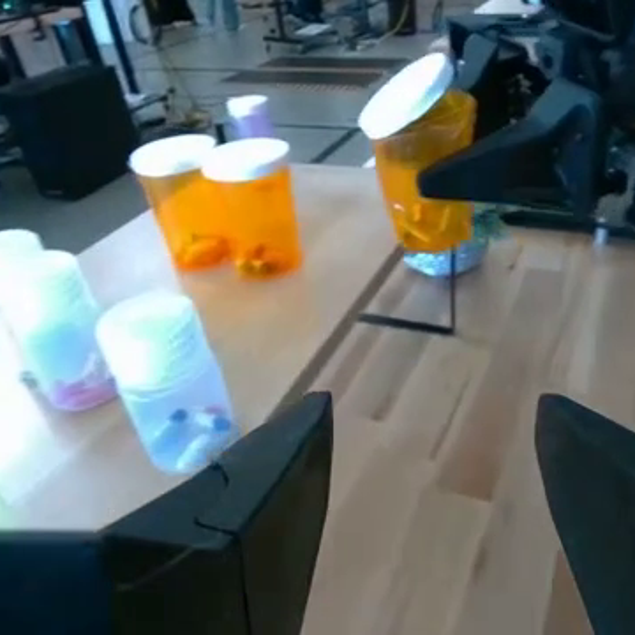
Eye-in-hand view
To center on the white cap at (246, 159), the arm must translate left.
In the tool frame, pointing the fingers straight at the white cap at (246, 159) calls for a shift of 8.7 cm to the left and 3.4 cm up.
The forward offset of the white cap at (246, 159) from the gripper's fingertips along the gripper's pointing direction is 20.8 cm.
